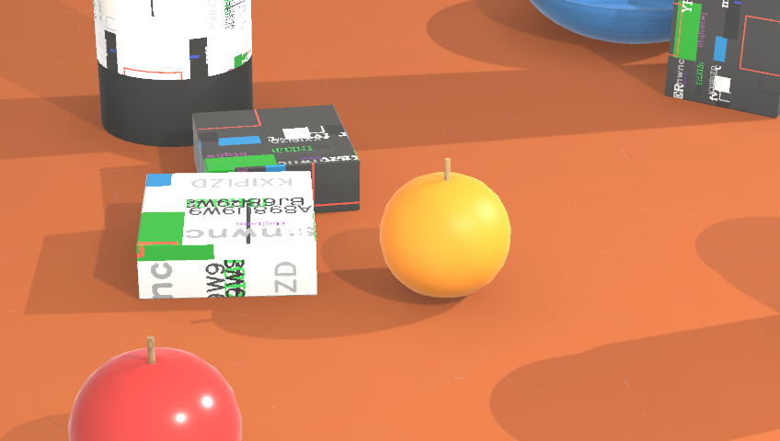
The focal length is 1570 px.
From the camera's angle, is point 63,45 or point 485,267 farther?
point 63,45

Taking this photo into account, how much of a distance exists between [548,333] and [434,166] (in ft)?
0.615

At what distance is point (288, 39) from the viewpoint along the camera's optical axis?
3.432 ft

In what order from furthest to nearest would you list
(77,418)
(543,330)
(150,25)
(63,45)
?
(63,45)
(150,25)
(543,330)
(77,418)

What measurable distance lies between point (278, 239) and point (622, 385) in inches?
6.64

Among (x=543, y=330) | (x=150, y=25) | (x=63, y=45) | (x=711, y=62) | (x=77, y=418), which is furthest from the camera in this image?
(x=63, y=45)

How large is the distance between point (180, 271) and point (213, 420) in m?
0.172

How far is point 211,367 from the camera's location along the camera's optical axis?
1.864ft

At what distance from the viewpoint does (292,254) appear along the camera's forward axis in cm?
71.2

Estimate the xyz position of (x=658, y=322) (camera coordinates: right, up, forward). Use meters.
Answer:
(0.120, -0.046, 0.705)

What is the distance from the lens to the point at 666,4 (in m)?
1.106

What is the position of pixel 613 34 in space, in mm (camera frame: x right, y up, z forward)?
(145, 121, 1018)

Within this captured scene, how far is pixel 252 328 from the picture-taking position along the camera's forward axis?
69.4 centimetres

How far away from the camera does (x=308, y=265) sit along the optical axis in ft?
2.347

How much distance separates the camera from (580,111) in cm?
93.6

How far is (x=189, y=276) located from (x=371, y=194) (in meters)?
0.143

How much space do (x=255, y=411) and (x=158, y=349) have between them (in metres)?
0.079

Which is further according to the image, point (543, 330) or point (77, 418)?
point (543, 330)

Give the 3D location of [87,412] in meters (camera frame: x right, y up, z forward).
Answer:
(-0.105, -0.067, 0.547)

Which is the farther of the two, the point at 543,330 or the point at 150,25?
the point at 150,25

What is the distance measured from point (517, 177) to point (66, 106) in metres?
0.277

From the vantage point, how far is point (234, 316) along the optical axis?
0.704 metres

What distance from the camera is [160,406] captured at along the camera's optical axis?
0.541 m
